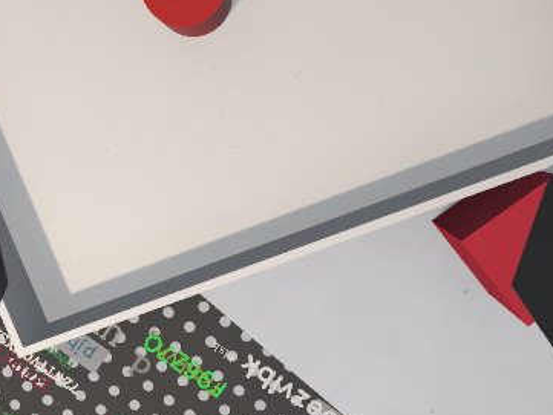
the block forward separation from the gripper tips along the gripper's pointing direction (centimeters):
13
gripper centering move for the point at <103, 330> (centimeters; count right and up as positive):
-7, -19
camera range to the tray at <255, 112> (centimeters):
31
the point at <464, 91> distance to camera (centimeters):
29
forward gap from fingertips along the gripper's pointing direction to the point at <103, 330> (centimeters):
16
